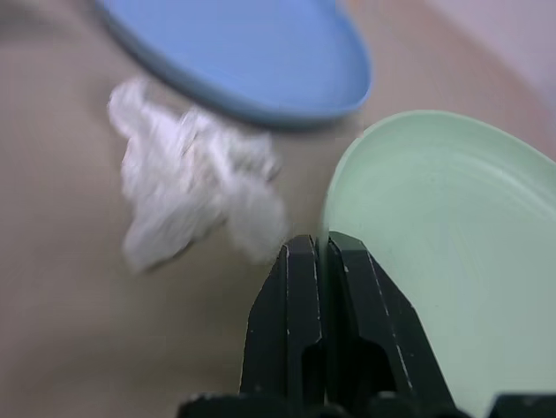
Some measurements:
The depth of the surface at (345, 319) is 7 cm.
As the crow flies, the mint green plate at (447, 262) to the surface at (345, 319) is 10 cm.
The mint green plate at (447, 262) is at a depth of 15 cm.
